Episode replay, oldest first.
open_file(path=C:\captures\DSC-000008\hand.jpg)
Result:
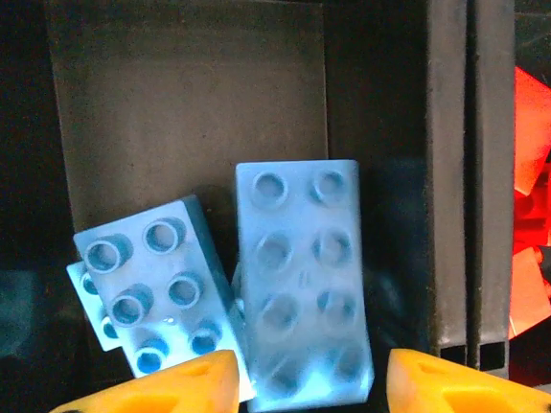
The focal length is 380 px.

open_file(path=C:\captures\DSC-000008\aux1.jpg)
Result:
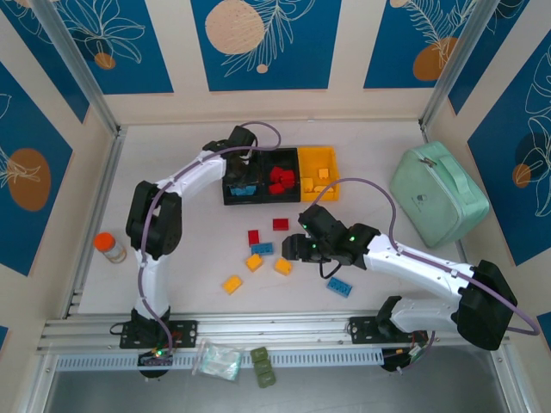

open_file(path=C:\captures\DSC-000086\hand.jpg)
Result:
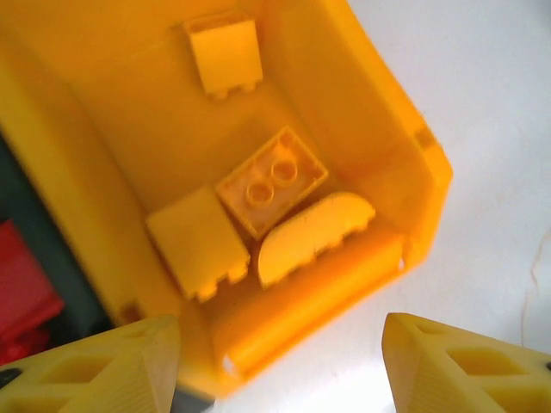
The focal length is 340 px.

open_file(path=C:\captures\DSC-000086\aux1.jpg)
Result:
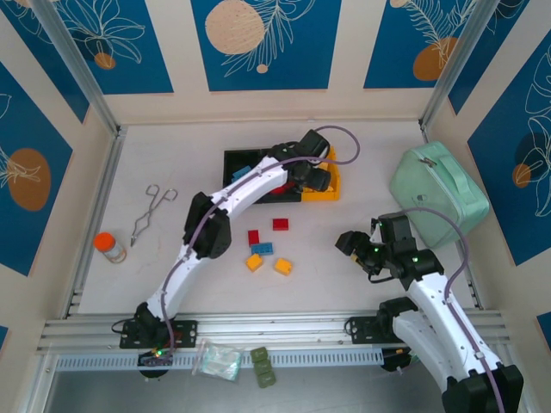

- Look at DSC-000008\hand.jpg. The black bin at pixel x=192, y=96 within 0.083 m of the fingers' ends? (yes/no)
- No
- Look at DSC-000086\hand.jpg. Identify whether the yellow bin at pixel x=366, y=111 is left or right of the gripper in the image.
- Right
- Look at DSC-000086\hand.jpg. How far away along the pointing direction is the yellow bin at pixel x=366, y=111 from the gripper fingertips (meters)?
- 0.068 m
